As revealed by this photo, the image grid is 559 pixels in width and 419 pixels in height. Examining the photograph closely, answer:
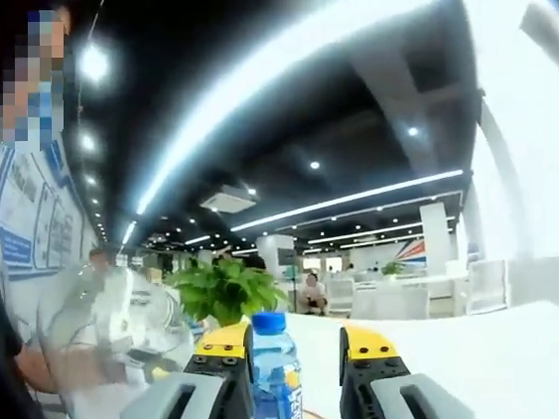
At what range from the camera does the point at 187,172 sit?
3.376 meters

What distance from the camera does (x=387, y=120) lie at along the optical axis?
232.9 centimetres

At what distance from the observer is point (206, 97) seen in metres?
2.061

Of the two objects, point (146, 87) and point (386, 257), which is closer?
point (146, 87)

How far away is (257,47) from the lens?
1.553 meters

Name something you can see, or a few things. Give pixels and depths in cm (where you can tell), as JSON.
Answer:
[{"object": "cover", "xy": [120, 329]}, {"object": "bottle", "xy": [275, 388], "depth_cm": 16.6}, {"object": "potted green plant", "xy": [224, 289], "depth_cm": 57.3}]

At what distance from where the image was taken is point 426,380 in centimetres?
3.9

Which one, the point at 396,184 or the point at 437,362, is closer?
the point at 437,362

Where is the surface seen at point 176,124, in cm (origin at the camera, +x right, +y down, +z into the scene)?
(-136.4, -112.6, 236.2)

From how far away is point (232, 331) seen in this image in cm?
9.1

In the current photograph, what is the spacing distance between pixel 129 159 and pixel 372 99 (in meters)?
3.714

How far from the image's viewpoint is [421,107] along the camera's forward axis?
2.000 metres

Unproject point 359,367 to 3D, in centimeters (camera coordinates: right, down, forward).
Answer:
(2.9, 5.9, 5.8)

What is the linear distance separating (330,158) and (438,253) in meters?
3.712

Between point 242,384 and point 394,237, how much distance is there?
224.48 inches

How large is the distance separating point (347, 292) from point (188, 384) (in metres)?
2.949

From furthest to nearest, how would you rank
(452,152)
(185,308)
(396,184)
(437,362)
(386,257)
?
(386,257), (396,184), (452,152), (185,308), (437,362)

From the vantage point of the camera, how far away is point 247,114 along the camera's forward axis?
2.407m
